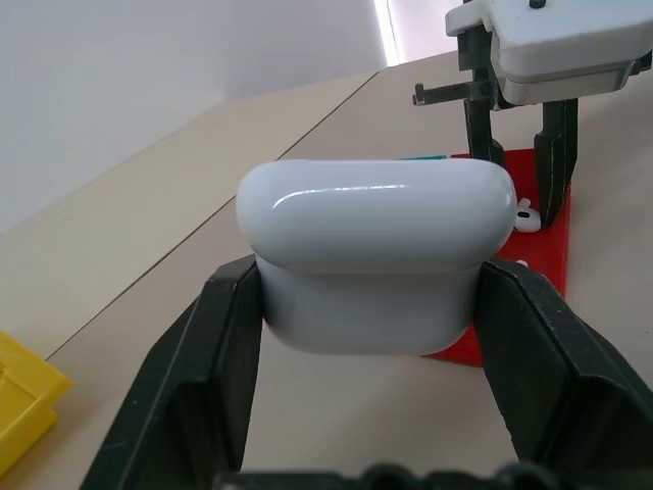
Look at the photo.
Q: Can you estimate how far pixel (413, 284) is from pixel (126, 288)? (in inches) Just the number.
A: 12.0
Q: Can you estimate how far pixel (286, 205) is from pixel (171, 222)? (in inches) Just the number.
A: 14.7
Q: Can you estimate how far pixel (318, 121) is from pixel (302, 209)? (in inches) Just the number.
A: 19.9
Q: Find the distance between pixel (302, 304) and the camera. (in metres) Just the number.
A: 0.088
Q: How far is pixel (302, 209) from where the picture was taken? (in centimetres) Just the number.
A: 7.3
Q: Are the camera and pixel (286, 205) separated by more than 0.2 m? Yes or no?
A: No.
